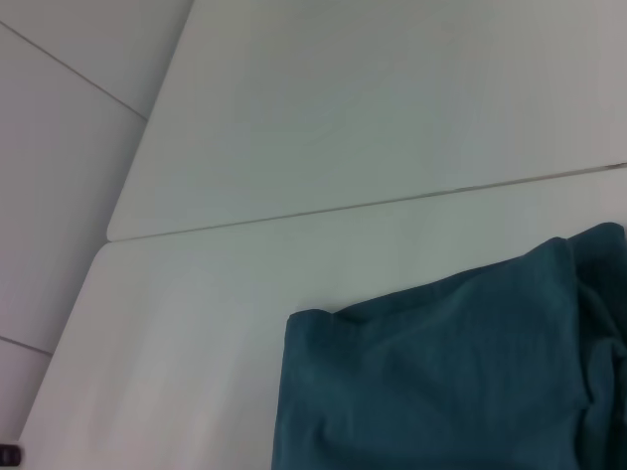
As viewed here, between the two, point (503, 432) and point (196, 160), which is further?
point (196, 160)

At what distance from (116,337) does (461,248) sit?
455mm

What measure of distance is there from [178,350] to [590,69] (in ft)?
1.481

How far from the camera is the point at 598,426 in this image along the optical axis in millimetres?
313

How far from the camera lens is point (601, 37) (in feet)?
1.422

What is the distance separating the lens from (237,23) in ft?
2.809

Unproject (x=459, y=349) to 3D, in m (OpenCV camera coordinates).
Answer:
(0.098, 0.076, 0.402)

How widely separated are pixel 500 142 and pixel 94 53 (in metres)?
0.664

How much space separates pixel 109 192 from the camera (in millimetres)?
909

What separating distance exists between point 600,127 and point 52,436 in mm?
668

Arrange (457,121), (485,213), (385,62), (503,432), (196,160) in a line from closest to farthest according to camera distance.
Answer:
(503,432)
(485,213)
(457,121)
(385,62)
(196,160)

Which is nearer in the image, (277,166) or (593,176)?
(593,176)

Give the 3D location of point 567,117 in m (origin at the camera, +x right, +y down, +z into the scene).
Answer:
(0.178, -0.082, 0.423)

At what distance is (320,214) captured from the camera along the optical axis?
0.560 meters

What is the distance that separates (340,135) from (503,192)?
204mm

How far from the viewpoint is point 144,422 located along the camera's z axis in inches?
23.85

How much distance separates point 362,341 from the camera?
1.515 feet

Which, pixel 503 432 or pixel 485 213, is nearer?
pixel 503 432

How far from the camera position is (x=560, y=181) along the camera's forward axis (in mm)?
405

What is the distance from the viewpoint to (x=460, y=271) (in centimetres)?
42.9

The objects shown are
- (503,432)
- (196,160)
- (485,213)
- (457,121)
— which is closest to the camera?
(503,432)

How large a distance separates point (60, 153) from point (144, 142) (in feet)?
0.383

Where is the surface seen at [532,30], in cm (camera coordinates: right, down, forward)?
(17.3, -16.2, 48.1)
